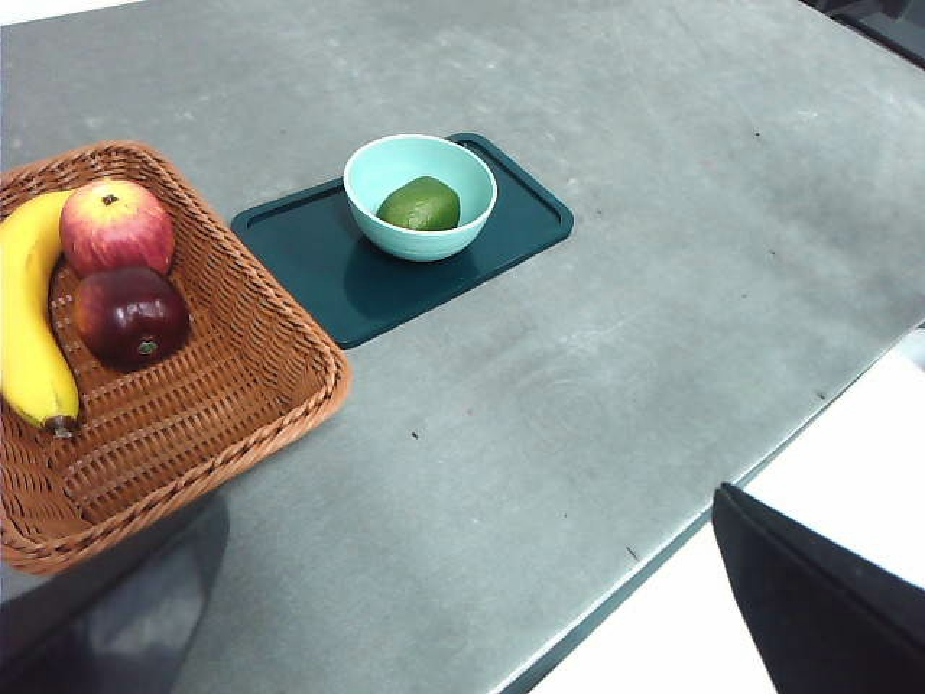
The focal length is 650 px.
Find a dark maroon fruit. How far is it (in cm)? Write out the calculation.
Location: (132, 317)
Opposite edges: (113, 270), (150, 363)
Size in the image = sqrt((150 - 113)**2 + (363 - 270)**2) = 100 px
True size ~ 6.1 cm
Depth = focal length * true size / size in the image = 650 * 6.1 / 100 = 39.6 cm
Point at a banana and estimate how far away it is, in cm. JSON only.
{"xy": [32, 320], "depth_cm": 40.5}
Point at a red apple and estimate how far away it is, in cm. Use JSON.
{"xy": [117, 223], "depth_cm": 42.5}
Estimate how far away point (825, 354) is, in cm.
54.3
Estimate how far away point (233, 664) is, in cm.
34.5
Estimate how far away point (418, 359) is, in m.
0.482
